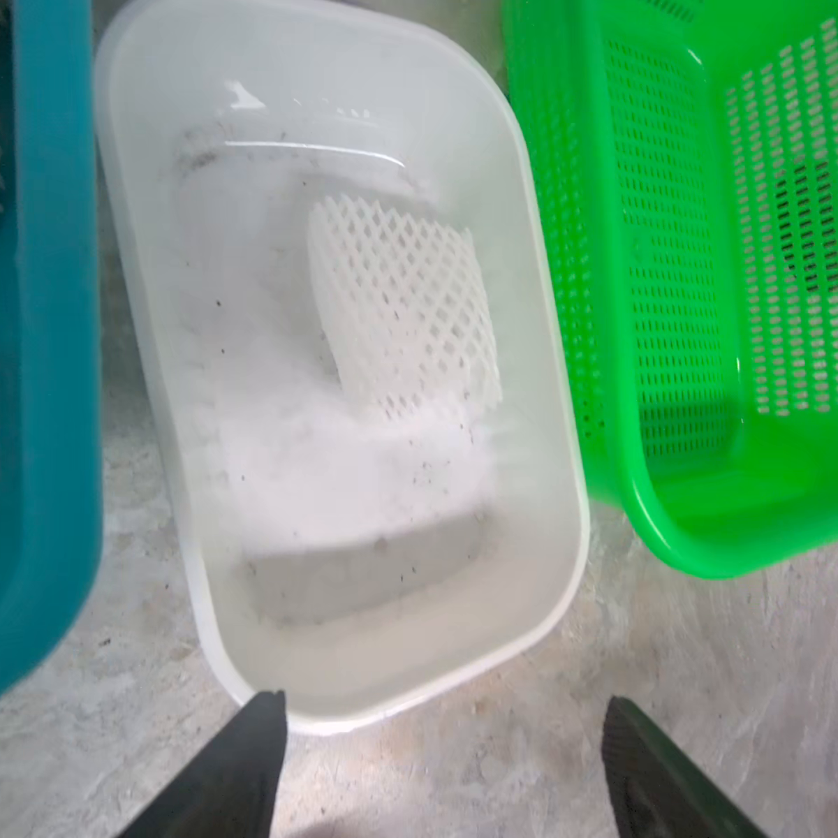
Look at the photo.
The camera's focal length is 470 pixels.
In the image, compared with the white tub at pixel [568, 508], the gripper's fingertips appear lower.
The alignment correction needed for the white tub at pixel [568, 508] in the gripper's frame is 5.4 cm right and 3.5 cm down.
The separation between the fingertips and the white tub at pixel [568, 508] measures 13.3 cm.
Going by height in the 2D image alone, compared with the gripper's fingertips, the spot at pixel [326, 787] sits lower.
